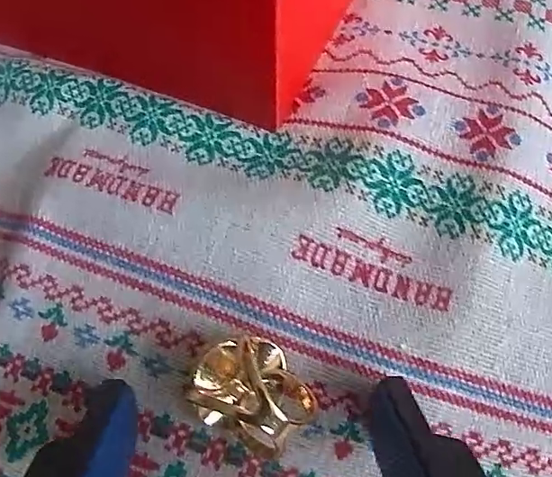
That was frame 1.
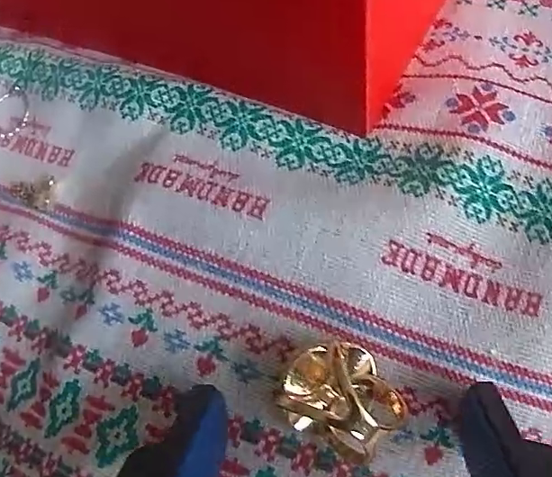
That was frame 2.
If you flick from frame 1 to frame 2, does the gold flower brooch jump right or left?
Right
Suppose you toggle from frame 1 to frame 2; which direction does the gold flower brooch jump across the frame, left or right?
Right
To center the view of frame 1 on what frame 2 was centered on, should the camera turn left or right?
Left
